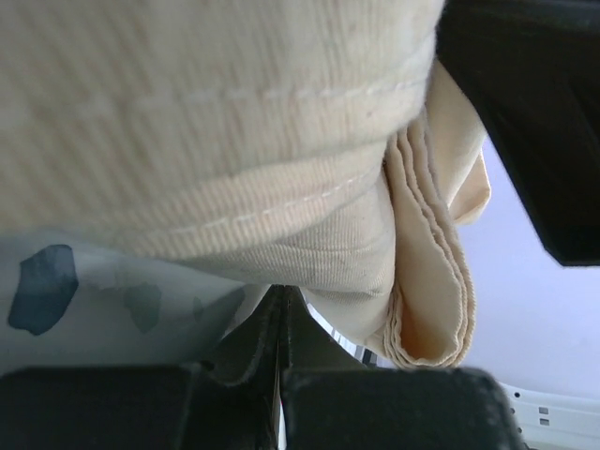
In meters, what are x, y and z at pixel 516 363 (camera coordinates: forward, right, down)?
(0.660, 0.383, 0.247)

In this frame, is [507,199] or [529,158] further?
[507,199]

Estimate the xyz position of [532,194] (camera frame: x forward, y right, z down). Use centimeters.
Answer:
(10.5, 6.6, -1.0)

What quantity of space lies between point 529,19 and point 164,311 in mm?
113

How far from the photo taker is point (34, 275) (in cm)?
6.4

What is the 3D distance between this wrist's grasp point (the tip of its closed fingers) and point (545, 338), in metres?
0.677

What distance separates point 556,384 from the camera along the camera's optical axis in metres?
0.620

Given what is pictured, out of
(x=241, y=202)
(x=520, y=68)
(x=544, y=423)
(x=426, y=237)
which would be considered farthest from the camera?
(x=544, y=423)

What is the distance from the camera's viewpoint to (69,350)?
0.235ft

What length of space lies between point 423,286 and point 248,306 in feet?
0.223

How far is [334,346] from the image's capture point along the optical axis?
0.275 ft

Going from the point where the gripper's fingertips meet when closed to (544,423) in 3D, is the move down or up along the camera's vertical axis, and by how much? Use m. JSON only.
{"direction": "down", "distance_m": 0.185}

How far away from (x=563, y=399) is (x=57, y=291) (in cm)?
47.9

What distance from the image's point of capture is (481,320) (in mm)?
700

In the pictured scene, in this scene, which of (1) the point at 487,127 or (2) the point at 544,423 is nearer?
(1) the point at 487,127

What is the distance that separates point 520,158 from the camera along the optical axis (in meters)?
0.104

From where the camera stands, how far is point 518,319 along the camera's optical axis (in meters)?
0.666

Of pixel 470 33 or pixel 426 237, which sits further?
pixel 426 237

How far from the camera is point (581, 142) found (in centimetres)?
9.0

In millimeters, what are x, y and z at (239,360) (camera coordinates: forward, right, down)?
(75, -14, 27)

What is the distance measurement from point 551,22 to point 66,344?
0.120m

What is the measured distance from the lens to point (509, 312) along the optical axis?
674 mm

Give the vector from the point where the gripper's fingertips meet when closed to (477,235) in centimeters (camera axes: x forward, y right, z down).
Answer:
(53.1, 32.9, -1.0)

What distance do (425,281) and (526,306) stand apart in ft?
2.129

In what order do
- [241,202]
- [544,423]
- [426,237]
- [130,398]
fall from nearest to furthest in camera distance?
1. [130,398]
2. [241,202]
3. [426,237]
4. [544,423]

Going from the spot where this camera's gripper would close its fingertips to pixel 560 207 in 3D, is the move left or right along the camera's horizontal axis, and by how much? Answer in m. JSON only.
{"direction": "right", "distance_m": 0.081}

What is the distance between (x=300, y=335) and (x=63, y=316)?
0.169 feet
